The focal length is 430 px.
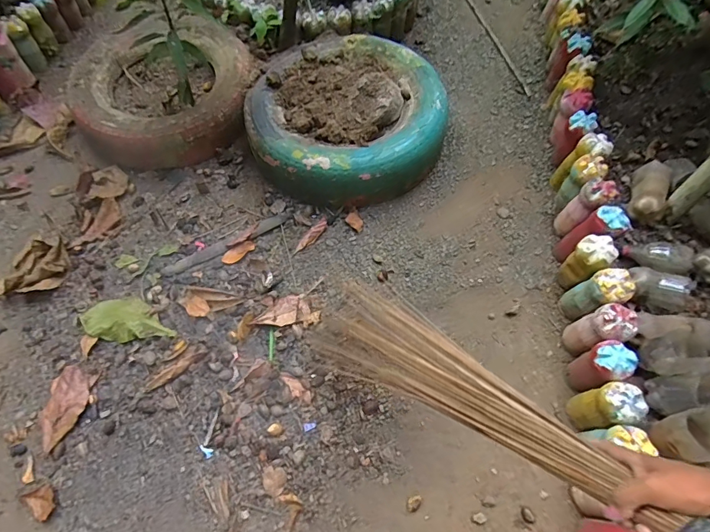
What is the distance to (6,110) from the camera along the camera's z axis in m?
1.556

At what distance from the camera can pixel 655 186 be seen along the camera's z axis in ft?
4.081

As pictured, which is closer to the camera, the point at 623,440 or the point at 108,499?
the point at 623,440

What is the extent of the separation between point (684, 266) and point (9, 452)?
180.1 cm

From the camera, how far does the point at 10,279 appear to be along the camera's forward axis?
4.042ft

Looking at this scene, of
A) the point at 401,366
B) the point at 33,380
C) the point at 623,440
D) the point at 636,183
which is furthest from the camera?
the point at 636,183

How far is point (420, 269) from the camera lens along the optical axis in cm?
128.9

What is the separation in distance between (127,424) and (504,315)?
41.38 inches

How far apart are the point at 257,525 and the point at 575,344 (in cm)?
90.9

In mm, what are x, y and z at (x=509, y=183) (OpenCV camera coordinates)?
(512, -276, 1447)

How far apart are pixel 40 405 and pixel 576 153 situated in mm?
1670

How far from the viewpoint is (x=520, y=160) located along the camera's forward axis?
1482mm

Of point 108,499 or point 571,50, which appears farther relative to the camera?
point 571,50

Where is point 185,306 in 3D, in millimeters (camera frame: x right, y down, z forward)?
(-479, 114, 1189)

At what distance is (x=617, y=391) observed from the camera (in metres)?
0.946

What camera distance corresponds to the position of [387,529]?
3.271ft

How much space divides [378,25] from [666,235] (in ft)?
3.932

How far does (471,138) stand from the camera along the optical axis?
152.5cm

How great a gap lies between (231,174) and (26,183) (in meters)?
0.708

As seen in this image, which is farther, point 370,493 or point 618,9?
point 618,9

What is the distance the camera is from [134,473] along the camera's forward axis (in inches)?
40.23

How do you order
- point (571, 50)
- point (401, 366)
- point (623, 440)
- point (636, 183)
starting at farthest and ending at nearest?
1. point (571, 50)
2. point (636, 183)
3. point (623, 440)
4. point (401, 366)

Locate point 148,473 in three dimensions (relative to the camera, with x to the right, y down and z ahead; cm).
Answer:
(-50.4, 50.5, 102.3)
